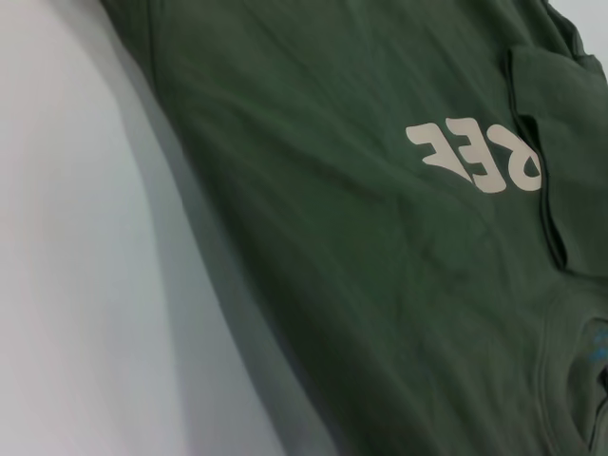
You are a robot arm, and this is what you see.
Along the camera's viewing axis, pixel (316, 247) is 25 cm out.
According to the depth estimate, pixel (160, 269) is 21 cm from the camera.
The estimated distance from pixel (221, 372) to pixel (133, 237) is 6 cm.
